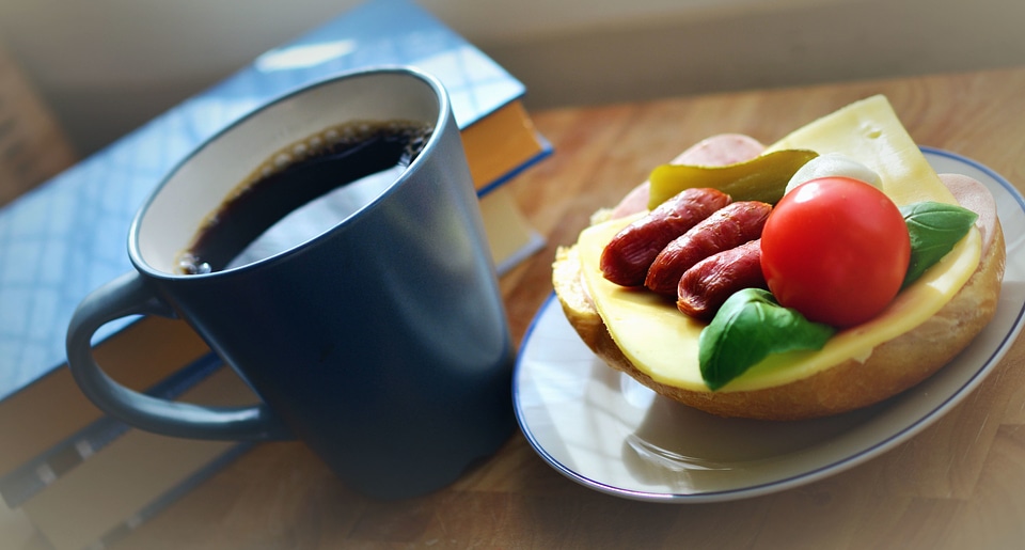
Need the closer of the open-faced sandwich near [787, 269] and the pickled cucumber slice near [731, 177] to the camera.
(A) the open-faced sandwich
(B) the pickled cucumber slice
A
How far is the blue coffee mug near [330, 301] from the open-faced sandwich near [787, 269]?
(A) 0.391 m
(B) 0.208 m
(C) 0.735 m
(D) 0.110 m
D
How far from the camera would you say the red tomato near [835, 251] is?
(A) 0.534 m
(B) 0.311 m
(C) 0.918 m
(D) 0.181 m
B
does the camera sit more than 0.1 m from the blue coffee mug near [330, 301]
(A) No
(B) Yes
B
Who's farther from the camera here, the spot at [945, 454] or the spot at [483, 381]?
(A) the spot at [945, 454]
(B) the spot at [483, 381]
B
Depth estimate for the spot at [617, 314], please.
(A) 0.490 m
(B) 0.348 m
B
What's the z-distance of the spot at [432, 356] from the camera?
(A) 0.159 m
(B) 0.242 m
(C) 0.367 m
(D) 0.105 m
C
